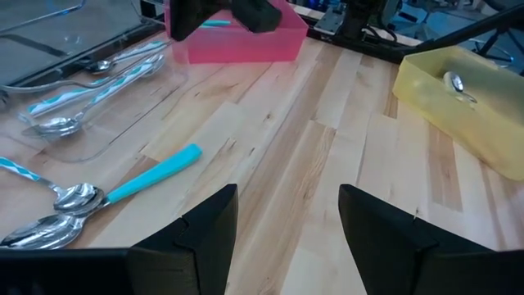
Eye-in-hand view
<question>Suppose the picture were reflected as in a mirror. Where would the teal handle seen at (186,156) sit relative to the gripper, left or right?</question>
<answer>right</answer>
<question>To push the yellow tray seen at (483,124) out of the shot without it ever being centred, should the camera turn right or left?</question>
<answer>left</answer>
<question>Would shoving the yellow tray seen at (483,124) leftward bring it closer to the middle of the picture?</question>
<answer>yes</answer>
